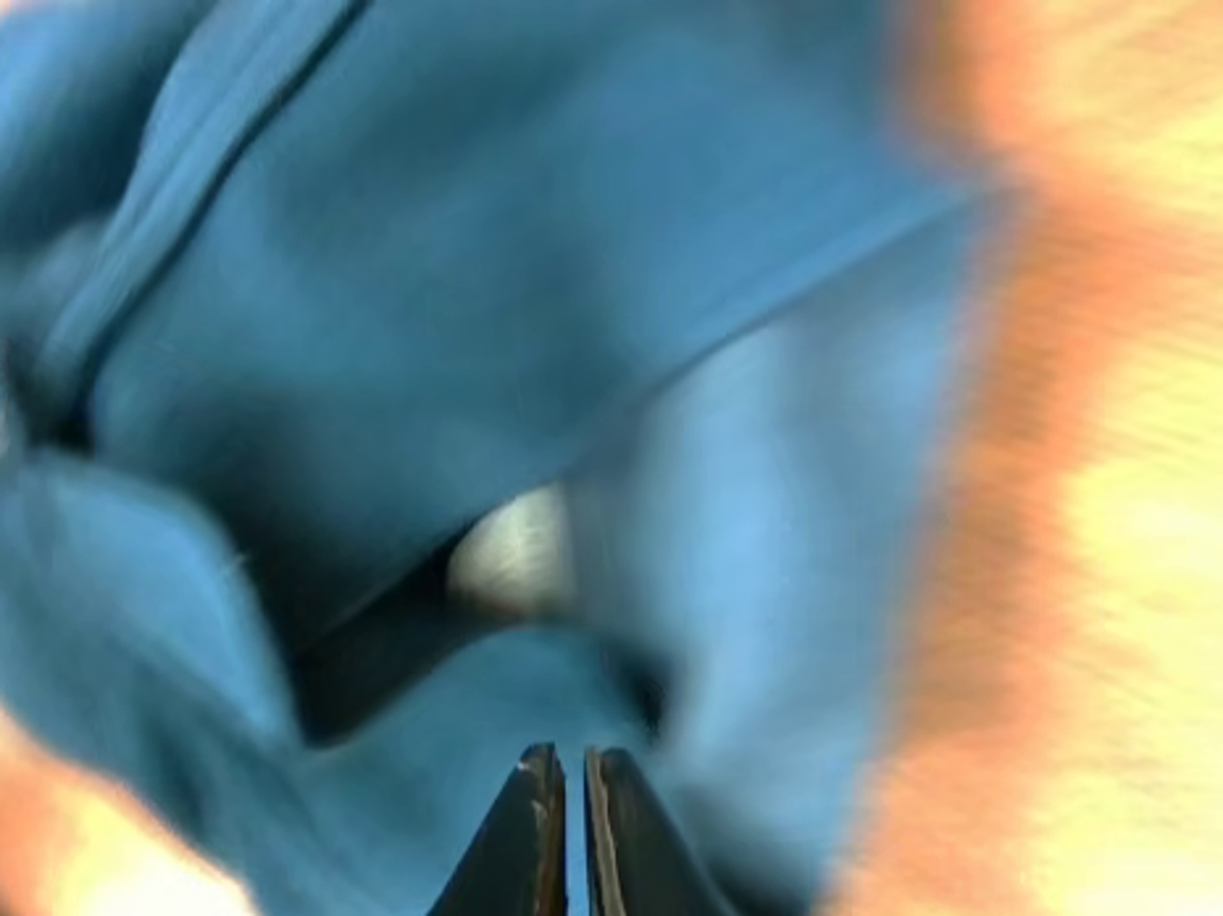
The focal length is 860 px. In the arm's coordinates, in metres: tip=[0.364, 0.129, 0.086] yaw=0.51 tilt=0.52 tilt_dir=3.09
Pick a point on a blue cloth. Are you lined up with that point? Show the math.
Blue cloth: pixel (369, 264)
Where the gripper would land: (774, 592)
Gap right in the picture ≈ -0.092 m
Gap up in the picture ≈ 0.064 m
Picture right, in the arm's axes = (cos(yaw), sin(yaw)) = (cos(0.51), sin(0.51)) = (0.873, 0.488)
Picture up, in the arm's axes = (-sin(yaw), cos(yaw)) = (-0.488, 0.873)
Move = gap right * picture right + gap up * picture up = -0.092 * (0.873, 0.488) + 0.064 * (-0.488, 0.873) = (-0.112, 0.011) m
Goal = tip + move = (0.364, 0.129) + (-0.112, 0.011) = (0.252, 0.140) m
Length of the move = sqrt((-0.112)^2 + 0.011^2) = 0.113 m
Lined up (within 0.02 m)? 0.113 >= 0.02, so no
